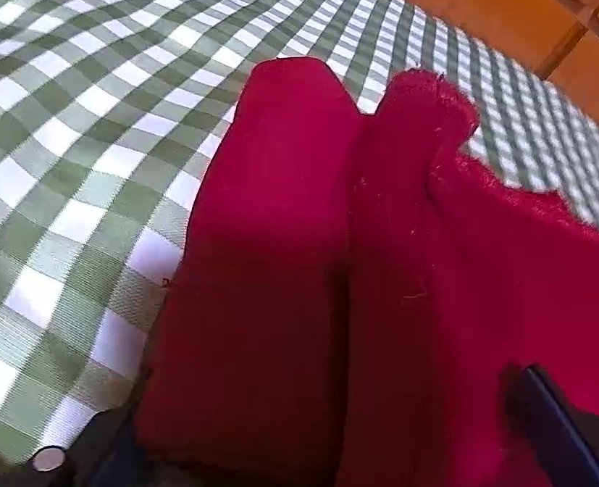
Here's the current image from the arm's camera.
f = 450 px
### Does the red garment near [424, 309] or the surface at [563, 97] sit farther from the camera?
The surface at [563, 97].

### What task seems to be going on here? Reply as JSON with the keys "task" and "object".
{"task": "handling or folding cloth", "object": "red fabric"}

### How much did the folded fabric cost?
I can't tell the price of the fabric from a photo.

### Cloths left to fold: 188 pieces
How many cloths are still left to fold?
There are 188 pieces left to fold.

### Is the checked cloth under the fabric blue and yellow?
No, it's green and white.

